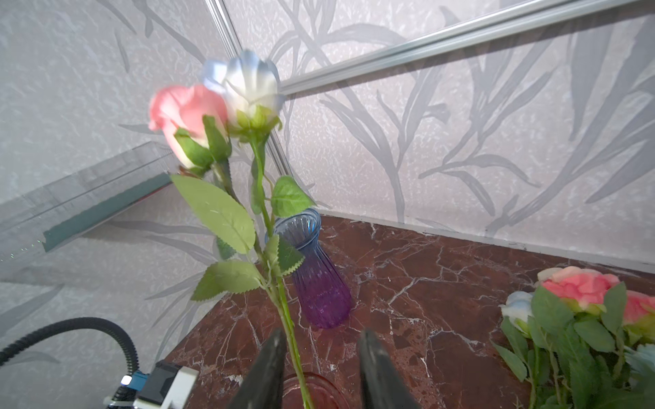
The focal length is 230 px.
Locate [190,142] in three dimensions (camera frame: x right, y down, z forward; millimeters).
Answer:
(-93, -44, 169)

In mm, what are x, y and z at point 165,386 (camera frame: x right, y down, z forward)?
(-157, 174, 236)

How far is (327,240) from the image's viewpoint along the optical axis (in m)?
0.684

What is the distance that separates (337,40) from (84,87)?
510 mm

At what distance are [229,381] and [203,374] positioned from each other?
0.231 ft

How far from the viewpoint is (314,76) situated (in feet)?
1.750

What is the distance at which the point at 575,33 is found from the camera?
0.310 metres

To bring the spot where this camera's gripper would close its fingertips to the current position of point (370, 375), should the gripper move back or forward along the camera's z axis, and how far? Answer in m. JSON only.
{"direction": "back", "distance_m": 0.024}

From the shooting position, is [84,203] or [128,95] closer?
[84,203]

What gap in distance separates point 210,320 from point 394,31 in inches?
28.58

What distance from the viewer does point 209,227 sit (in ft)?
0.512

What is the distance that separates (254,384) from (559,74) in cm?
51.6

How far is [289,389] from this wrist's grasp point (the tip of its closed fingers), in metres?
0.153

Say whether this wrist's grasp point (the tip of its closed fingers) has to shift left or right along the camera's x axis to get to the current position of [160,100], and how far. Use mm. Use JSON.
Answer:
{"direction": "left", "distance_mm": 112}

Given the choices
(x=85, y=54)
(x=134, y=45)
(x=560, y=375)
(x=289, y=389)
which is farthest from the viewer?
(x=134, y=45)

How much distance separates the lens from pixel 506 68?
1.204ft

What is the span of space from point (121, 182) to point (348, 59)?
1.796 ft

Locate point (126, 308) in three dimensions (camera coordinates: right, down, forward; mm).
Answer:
(-448, 222, 535)

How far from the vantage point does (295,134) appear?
716mm

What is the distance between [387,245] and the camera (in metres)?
0.589

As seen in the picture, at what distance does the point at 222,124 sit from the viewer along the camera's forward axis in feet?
0.569

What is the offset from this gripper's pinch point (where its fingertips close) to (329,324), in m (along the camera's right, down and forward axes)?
(0.021, 0.168, 0.361)

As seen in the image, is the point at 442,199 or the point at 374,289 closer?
the point at 374,289

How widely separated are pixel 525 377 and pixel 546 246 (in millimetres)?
276

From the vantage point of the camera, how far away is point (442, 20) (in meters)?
0.377

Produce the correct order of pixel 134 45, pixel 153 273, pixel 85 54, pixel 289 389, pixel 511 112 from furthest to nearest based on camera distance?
pixel 153 273, pixel 134 45, pixel 85 54, pixel 511 112, pixel 289 389

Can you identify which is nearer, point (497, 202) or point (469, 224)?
point (497, 202)
